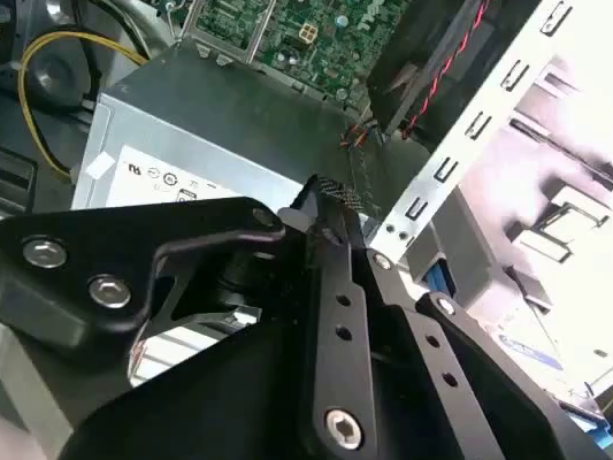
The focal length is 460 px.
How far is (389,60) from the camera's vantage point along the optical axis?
0.825 ft

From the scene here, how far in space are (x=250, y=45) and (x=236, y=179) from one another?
0.127 meters

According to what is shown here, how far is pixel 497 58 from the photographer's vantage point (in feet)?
0.565

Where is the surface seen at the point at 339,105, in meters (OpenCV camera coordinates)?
(0.025, -0.092, 0.339)

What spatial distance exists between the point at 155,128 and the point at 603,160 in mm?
346

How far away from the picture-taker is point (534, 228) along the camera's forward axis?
398 millimetres

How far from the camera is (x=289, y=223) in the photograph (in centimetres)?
12.9

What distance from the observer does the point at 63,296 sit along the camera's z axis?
0.216ft

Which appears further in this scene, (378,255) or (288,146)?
(288,146)

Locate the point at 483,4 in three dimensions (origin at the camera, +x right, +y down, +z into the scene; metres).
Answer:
(0.065, -0.083, 0.168)

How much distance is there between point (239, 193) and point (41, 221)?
0.472 feet

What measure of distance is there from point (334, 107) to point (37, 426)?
1.000 feet

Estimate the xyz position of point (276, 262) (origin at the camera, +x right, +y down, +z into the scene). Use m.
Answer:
(-0.007, 0.008, 0.112)

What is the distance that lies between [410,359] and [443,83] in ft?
0.440

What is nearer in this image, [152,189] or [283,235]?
[283,235]

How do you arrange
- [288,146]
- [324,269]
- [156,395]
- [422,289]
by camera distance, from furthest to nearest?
[422,289] → [288,146] → [324,269] → [156,395]

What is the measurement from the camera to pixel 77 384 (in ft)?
0.215

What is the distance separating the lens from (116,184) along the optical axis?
219 millimetres

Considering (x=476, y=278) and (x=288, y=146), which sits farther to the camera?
(x=476, y=278)

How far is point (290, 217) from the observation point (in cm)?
13.3

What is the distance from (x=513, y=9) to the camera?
0.170 meters

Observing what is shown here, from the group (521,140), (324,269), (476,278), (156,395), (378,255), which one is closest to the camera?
(156,395)

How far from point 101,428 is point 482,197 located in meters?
0.378
